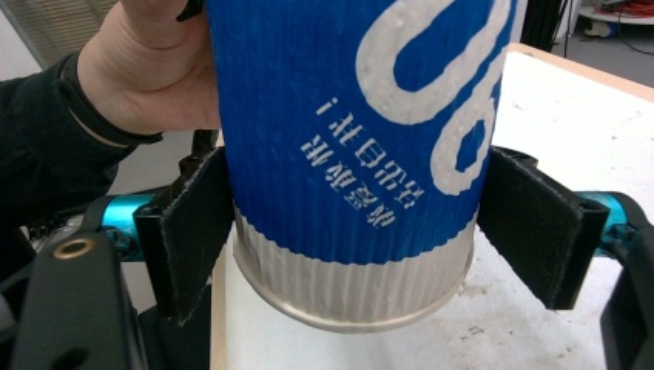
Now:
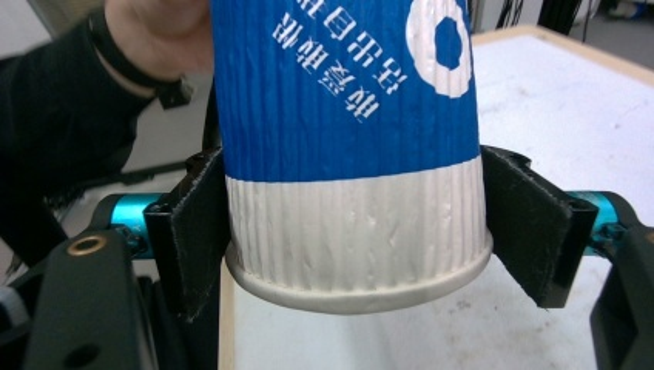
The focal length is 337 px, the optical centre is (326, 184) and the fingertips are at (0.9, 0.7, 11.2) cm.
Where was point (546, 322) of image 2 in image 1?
[567, 348]
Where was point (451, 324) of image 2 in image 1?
[464, 352]
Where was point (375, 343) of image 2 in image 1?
[377, 364]
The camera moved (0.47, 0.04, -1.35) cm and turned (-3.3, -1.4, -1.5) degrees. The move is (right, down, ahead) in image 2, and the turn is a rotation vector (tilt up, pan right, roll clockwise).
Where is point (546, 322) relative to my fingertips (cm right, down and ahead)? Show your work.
Same point in image 1: (567, 348)
Lens distortion: small
With the camera's turn undone = (567, 348) rotated by (3.3, 1.4, 1.5) degrees = (569, 333)
Shift in x = 569 - 546 = 23 px
Pixels from centre = 569 - 326 = 243 px
Depth = (focal length * move right - pixels from centre * move ahead) / shift = (337 * 0.47 - 243 * (-1.35)) / 23 = (158.39 - (-328.05)) / 23 = 486.44 / 23 = 21.1 cm
Right of the camera ≈ 13.9 cm
Down from the camera ≈ 8.8 cm
From the fingertips = (right, down, depth) - fingertips = (13.9, 8.8, 21.1) - (0.9, 0.7, 11.2) = (13.0, 8.1, 9.9) cm
Would closing now pinch that exact spot? no
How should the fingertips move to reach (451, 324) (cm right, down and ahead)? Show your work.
Same point in image 1: (464, 352)
Lens distortion: small
With the camera's turn undone = (464, 352) rotated by (3.3, 1.4, 1.5) degrees = (466, 334)
Shift in x = 466 - 451 = 15 px
Pixels from centre = 466 - 326 = 140 px
Depth = (focal length * move right - pixels from centre * move ahead) / shift = (337 * 0.47 - 140 * (-1.35)) / 15 = (158.39 - (-189)) / 15 = 347.39 / 15 = 23.2 cm
Right of the camera = (x - centre x) * depth / focal length = (451 - 326) * 23.2 / 337 = 8.6 cm
Down from the camera = (y - centre y) * depth / focal length = (324 - 184) * 23.2 / 337 = 9.6 cm
From the fingertips = (right, down, depth) - fingertips = (8.6, 9.6, 23.2) - (0.9, 0.7, 11.2) = (7.7, 8.9, 12.0) cm
Would closing now pinch that exact spot? no
